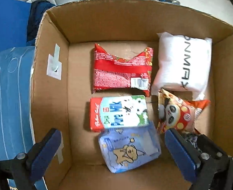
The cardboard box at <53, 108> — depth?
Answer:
170 millimetres
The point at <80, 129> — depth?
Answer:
222 millimetres
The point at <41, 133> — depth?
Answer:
134 millimetres
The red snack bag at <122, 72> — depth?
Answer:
193 millimetres
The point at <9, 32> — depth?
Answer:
361 millimetres
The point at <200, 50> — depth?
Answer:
176 millimetres
